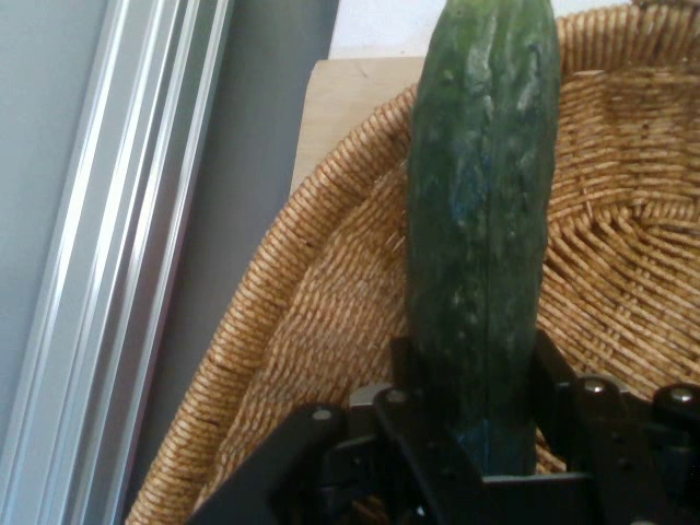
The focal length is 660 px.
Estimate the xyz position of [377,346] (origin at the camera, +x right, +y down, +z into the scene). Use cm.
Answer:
(1.0, 3.2, 24.6)

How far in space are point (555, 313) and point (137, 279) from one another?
287 mm

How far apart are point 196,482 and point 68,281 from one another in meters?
0.245

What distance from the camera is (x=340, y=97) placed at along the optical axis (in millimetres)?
301

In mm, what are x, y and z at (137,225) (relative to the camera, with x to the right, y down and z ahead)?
(-140, -24, 436)

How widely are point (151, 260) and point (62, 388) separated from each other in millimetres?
97

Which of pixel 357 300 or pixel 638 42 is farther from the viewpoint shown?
pixel 357 300

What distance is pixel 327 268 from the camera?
23.5 cm

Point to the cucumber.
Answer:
(481, 241)

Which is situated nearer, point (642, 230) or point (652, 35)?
point (652, 35)

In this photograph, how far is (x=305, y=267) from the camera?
231 mm

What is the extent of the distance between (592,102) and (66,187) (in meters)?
0.347

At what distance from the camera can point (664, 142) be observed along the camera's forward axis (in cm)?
22.4

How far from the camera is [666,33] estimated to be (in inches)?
7.48

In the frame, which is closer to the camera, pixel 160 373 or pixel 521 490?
pixel 521 490

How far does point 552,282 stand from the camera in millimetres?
243

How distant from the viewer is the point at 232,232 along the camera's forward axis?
0.503 metres

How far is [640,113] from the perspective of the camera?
0.218 metres
